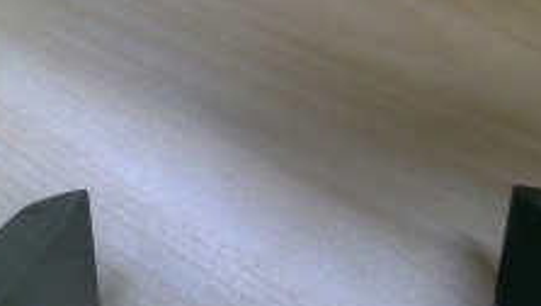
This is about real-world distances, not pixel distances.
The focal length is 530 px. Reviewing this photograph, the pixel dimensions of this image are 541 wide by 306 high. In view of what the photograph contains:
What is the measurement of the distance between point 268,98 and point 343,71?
2.0 cm

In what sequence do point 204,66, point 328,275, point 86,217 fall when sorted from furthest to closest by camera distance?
point 204,66 > point 328,275 > point 86,217

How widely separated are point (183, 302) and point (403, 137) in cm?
6.1

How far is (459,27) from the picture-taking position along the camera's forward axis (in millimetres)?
141

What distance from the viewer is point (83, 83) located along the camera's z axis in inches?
5.06

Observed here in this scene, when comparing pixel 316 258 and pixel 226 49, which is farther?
pixel 226 49

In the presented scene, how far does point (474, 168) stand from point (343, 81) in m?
0.04

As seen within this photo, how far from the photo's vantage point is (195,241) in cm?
10.7

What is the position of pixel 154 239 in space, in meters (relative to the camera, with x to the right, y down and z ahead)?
(-0.024, 0.018, 0.107)

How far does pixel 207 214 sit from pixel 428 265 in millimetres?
46

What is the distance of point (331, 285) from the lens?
10.3cm

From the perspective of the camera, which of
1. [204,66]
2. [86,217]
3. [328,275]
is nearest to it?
[86,217]

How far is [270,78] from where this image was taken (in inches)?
5.14

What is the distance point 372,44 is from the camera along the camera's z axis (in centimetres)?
13.7

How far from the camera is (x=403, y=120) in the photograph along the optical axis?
0.12m

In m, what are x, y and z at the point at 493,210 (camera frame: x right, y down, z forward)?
(0.047, 0.012, 0.112)

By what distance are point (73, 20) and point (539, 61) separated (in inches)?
4.70

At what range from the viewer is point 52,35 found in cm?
13.7

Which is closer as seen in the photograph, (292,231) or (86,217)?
(86,217)

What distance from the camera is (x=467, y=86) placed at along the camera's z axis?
0.427ft

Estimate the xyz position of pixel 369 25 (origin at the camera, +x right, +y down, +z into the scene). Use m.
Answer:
(0.026, -0.033, 0.141)

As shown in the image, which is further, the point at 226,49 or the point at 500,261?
the point at 226,49

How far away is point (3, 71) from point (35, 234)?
0.08m
